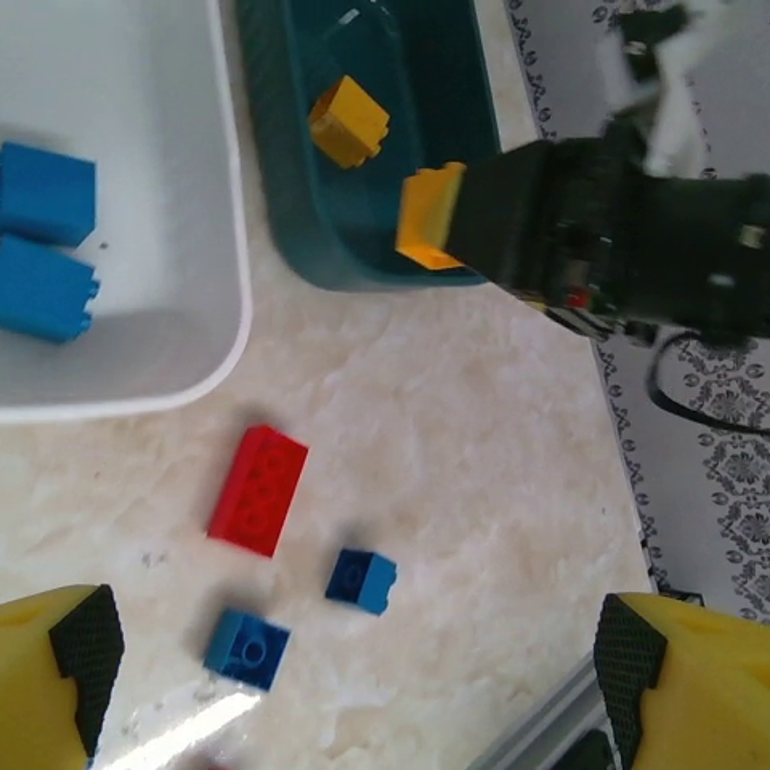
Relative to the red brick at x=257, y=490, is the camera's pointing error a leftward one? no
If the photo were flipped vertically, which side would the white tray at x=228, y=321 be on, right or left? left
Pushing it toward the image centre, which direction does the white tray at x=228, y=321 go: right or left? right
